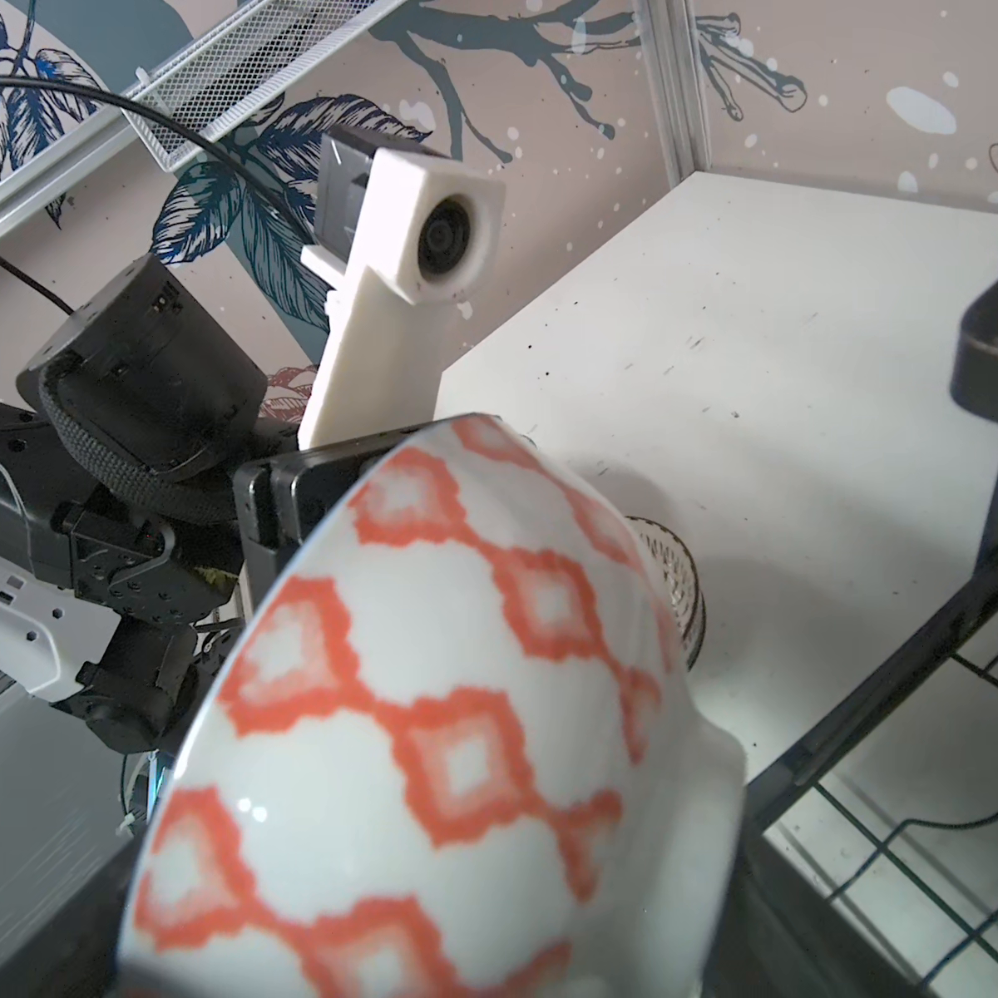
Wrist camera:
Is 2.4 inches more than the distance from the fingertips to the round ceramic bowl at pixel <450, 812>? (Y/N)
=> Y
